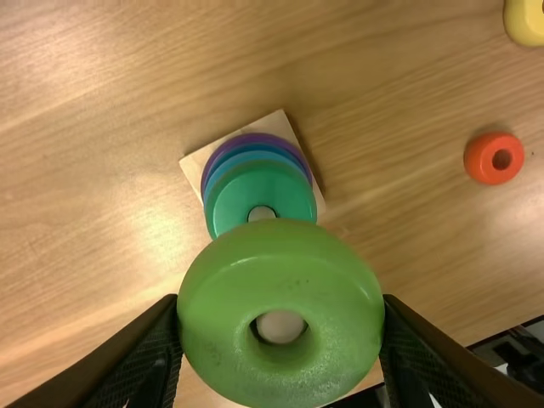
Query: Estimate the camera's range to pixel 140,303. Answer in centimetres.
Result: 28.2 cm
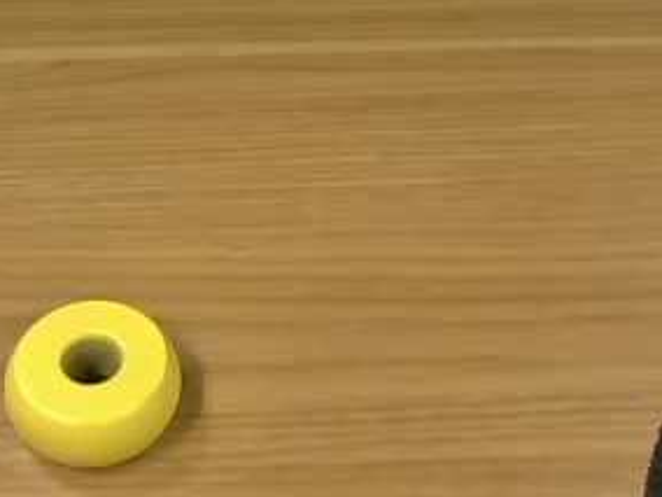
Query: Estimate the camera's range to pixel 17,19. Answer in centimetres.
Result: 40.7 cm
